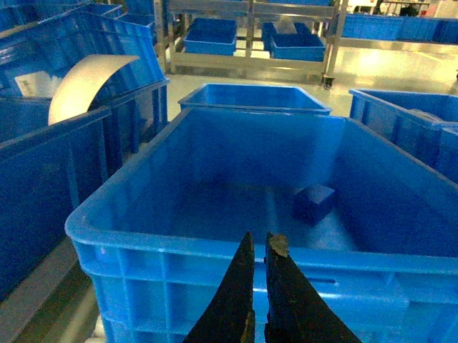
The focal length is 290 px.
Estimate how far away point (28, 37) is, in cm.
52.8
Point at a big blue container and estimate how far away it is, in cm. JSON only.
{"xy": [258, 98], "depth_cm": 95.7}
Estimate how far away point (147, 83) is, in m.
0.76
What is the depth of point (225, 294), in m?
0.07
